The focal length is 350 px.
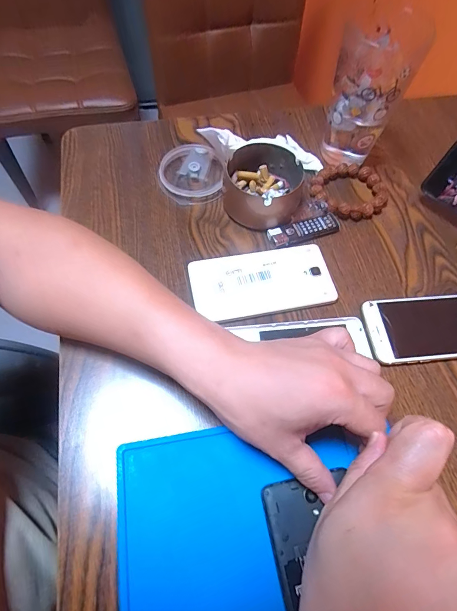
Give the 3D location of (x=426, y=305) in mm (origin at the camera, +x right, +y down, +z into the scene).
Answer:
(279, 0, 495)

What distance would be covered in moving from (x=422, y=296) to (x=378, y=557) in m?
0.27

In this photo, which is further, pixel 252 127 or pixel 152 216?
pixel 252 127

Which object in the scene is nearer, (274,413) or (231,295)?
(274,413)

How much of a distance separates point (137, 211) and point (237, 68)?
826 mm

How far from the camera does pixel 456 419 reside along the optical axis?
1.017 ft

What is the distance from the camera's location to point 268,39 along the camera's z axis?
95.8 centimetres

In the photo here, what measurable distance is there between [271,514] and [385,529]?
117 mm

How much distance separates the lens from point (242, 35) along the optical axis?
0.92m

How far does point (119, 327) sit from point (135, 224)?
170 millimetres

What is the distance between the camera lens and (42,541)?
0.32 metres

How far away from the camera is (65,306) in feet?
0.92

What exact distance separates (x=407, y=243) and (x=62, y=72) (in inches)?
50.38

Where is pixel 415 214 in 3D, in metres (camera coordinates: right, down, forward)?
(0.224, -0.108, 0.423)

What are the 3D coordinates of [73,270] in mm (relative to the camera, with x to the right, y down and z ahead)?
(-120, -27, 275)

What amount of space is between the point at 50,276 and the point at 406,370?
322 mm

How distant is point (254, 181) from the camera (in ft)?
1.34

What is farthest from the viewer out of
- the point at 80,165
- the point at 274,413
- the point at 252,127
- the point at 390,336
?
the point at 252,127

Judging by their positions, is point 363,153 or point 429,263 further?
point 363,153

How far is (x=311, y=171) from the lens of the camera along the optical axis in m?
0.44

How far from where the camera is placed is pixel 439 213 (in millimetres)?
427

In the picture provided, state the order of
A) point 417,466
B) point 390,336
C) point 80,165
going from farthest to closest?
point 80,165, point 390,336, point 417,466

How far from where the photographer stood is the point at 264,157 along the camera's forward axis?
0.41 metres
